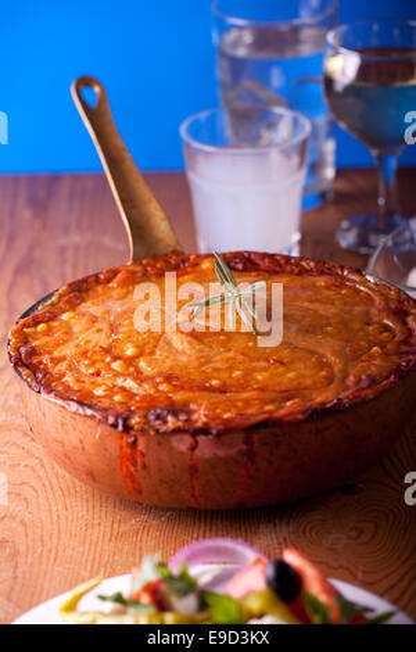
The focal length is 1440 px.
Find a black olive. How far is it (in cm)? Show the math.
Location: (283, 580)
Edge pixels: (272, 559), (294, 598)
Apparent size = sqrt((294 - 272)^2 + (598 - 559)^2) = 45 px
Real size ≈ 2.2 cm
Distance = focal length * real size / apparent size = 1440 * 2.2 / 45 = 70.4 cm
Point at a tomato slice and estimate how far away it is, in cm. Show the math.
Location: (314, 581)
Edge pixels: (286, 548), (340, 620)
Apparent size = sqrt((340 - 286)^2 + (620 - 548)^2) = 90 px
Real size ≈ 4.5 cm
Distance = focal length * real size / apparent size = 1440 * 4.5 / 90 = 72.0 cm
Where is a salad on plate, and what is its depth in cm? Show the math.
Location: (221, 591)
Edge pixels: (71, 594), (393, 613)
Apparent size = sqrt((393 - 71)^2 + (613 - 594)^2) = 323 px
Real size ≈ 15.8 cm
Distance = focal length * real size / apparent size = 1440 * 15.8 / 323 = 70.4 cm
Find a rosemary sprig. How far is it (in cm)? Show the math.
Location: (232, 296)
Edge pixels: (214, 255), (257, 330)
Apparent size = sqrt((257 - 214)^2 + (330 - 255)^2) = 86 px
Real size ≈ 5.5 cm
Distance = focal length * real size / apparent size = 1440 * 5.5 / 86 = 92.1 cm
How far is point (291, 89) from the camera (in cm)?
131.6
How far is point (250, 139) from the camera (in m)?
1.288
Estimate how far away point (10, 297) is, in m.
1.205
